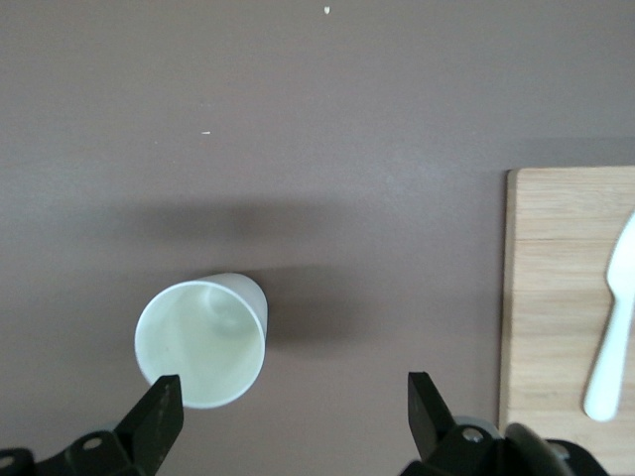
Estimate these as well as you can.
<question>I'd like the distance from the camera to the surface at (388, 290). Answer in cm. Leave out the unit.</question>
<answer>29.7</answer>
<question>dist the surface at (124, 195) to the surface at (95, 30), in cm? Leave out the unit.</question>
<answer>12.3</answer>
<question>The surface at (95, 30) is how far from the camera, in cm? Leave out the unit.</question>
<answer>28.1</answer>
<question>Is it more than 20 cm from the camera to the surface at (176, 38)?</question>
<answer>Yes.</answer>
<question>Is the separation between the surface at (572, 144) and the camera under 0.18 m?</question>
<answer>No.</answer>
